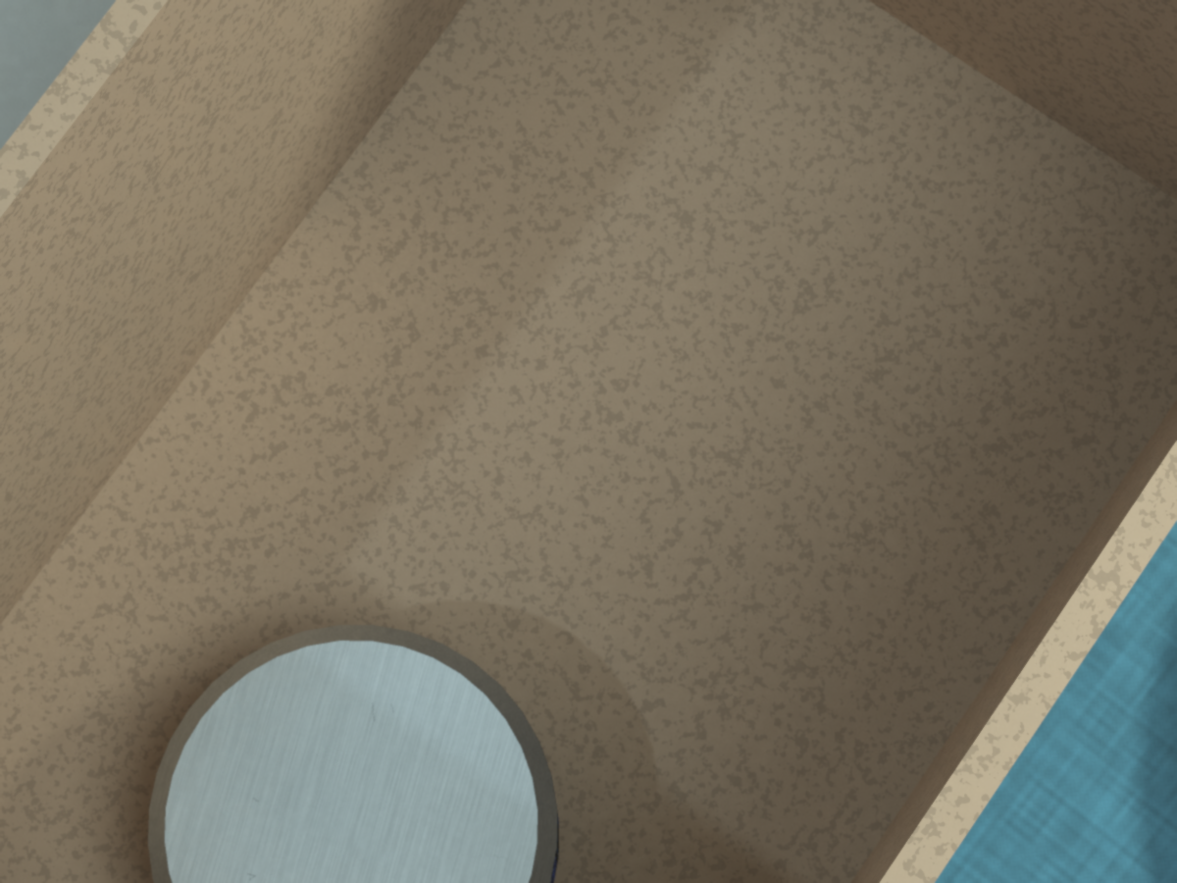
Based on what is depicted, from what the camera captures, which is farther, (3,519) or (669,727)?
(669,727)

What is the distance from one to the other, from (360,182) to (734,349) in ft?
0.31

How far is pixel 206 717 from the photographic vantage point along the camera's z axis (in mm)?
635

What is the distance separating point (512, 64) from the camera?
0.70 meters

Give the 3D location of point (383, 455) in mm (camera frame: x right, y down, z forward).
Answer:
(-46, 3, 683)

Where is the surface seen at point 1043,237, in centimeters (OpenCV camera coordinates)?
(10.3, -4.6, 69.4)

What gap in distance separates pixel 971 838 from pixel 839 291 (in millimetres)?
126

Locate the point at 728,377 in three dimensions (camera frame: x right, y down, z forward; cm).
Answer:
(3.1, -1.4, 68.7)

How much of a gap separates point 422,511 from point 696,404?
0.216 ft

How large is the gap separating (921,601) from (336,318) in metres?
0.15

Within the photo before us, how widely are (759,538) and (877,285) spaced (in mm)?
64

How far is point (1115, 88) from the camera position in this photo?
662mm

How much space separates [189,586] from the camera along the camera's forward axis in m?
0.68

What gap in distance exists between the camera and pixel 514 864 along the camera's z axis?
628 mm

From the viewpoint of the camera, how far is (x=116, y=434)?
66.5cm

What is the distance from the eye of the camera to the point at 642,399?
686 mm

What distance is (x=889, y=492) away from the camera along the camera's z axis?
26.81 inches

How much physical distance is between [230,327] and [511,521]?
7.8 centimetres

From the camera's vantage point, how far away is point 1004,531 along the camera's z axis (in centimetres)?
67.9

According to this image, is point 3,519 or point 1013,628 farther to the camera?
point 1013,628
